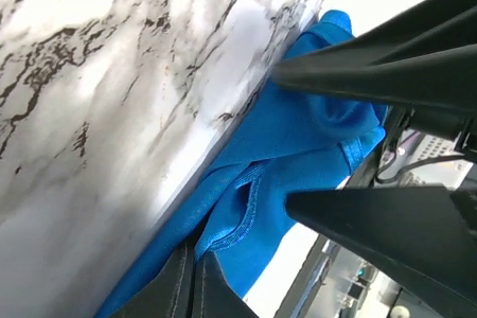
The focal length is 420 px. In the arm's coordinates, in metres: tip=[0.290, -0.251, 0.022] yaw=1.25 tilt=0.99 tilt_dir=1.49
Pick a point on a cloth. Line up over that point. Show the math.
Cloth: at (300, 142)
Going straight down, the gripper lands at: (179, 249)
Error right in the picture ≈ 0.049 m
Error up in the picture ≈ 0.028 m
Picture right, in the arm's axes = (cos(yaw), sin(yaw)) = (cos(1.25), sin(1.25)) = (0.315, 0.949)
Picture up, in the arm's axes = (-sin(yaw), cos(yaw)) = (-0.949, 0.315)
Move = error right * picture right + error up * picture up = 0.049 * (0.315, 0.949) + 0.028 * (-0.949, 0.315) = (-0.011, 0.055) m
New position = tip + move = (0.290, -0.251) + (-0.011, 0.055) = (0.279, -0.196) m
Length of the move = sqrt((-0.011)^2 + 0.055^2) = 0.056 m
Already lined up (within 0.02 m)? 0.056 >= 0.02, so no
